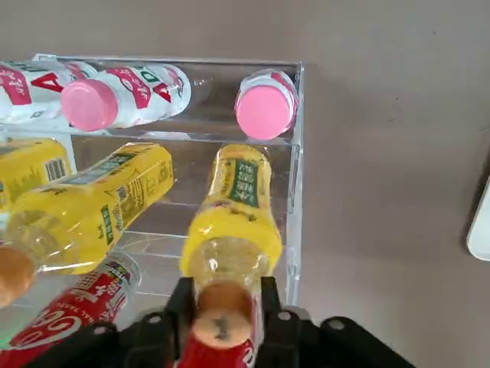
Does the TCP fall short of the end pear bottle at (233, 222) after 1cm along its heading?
Yes

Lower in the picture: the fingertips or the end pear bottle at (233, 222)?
The fingertips

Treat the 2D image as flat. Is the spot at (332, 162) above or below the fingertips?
Above

